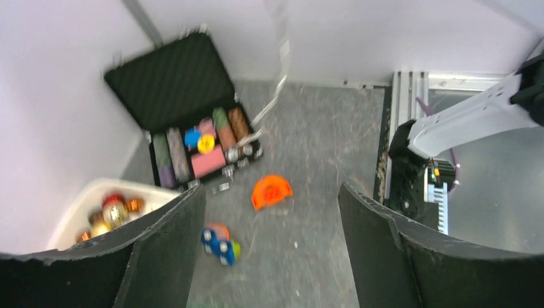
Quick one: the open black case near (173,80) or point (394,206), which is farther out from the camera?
The open black case near (173,80).
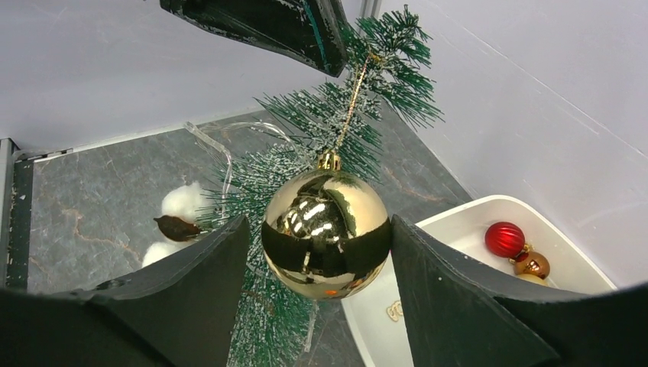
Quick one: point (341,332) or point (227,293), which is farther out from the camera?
Point (341,332).
